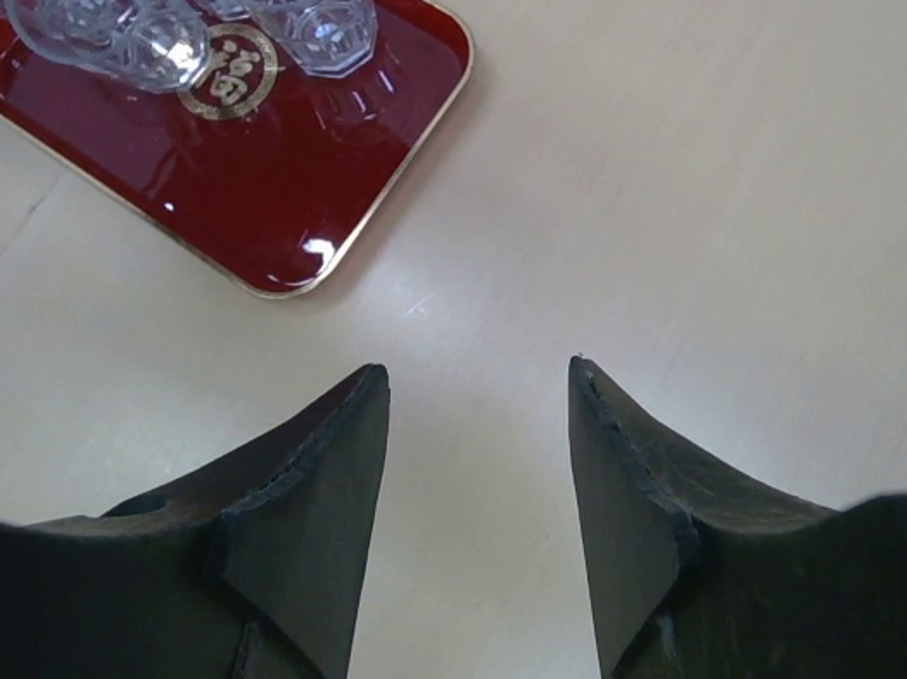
Want the gold emblem closer to the image centre? Push it from which side, left or right?
Answer:
left
Suppose the image is cut down the middle and the two halves trade places. Would the part of the dark red tray @ 268,171 then sit in the left-hand half?
Answer:
no
Turned upside down, would this picture show the gold emblem on the gripper's right?
Answer:
yes
